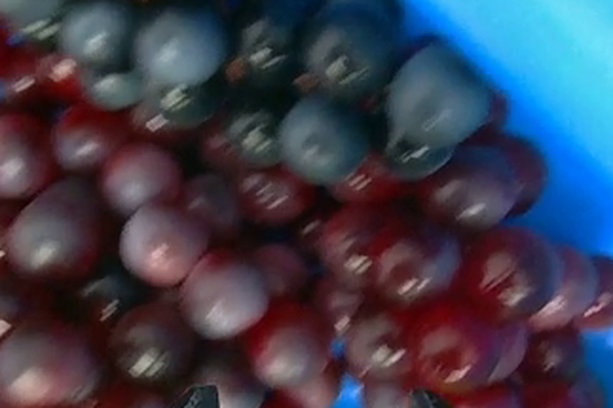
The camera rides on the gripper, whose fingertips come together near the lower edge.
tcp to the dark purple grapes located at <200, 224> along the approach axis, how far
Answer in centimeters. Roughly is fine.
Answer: Approx. 5 cm
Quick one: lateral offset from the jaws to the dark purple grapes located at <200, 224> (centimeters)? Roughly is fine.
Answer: 3 cm left
